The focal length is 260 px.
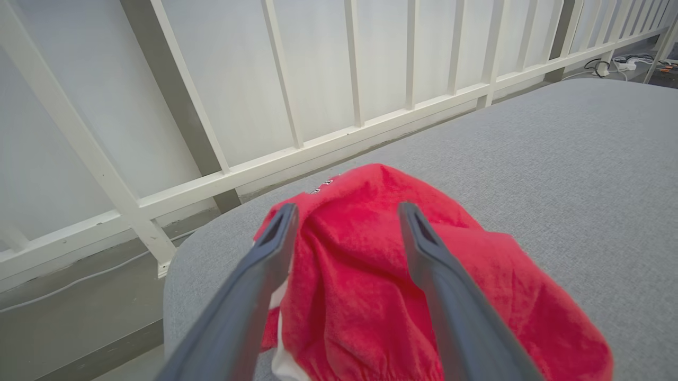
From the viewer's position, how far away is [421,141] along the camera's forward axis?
332 millimetres

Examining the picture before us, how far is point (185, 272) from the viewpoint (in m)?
0.23

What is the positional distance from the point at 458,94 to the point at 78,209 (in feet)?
3.40

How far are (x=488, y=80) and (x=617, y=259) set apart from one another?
918 millimetres

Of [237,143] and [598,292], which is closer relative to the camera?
[598,292]

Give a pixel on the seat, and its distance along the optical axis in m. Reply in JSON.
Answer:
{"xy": [555, 159], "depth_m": 0.278}

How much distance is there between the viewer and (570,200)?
0.758 feet

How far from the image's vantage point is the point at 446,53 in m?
0.86

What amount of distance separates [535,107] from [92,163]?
0.75m

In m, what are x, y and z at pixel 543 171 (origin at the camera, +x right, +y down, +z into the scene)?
(0.213, -0.019, 0.265)

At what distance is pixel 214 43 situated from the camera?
52.8 cm

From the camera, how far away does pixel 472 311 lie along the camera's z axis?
6.2 cm

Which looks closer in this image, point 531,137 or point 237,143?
point 531,137

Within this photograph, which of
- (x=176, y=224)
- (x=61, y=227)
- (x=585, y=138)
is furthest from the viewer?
(x=176, y=224)

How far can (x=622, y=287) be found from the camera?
0.17 meters

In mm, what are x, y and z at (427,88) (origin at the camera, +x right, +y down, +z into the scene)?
(300, -342, 871)

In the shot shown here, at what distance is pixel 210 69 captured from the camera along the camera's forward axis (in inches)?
20.99

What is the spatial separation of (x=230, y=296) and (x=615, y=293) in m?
0.24
